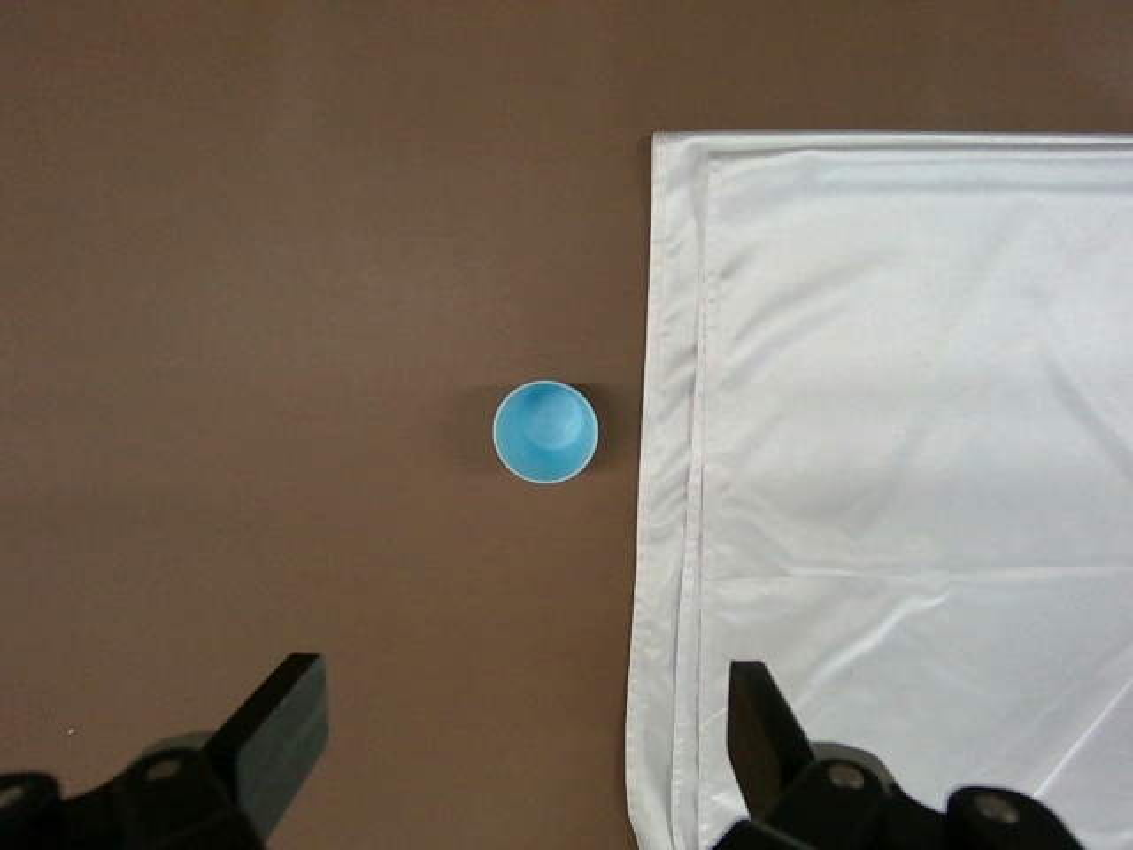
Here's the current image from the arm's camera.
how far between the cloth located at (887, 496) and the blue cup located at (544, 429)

29.8 centimeters

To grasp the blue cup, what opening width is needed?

8.4 centimeters

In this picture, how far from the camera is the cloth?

58.2 centimeters

